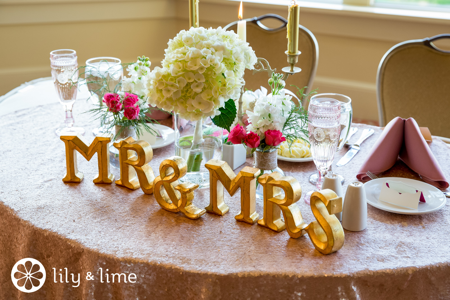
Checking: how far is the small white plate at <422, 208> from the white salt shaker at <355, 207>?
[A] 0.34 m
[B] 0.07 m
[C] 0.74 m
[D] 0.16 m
[D] 0.16 m
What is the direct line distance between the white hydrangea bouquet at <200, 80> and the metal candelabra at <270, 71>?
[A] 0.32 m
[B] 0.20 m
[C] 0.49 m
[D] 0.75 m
[B] 0.20 m
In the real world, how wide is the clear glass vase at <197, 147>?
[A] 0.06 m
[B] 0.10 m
[B] 0.10 m
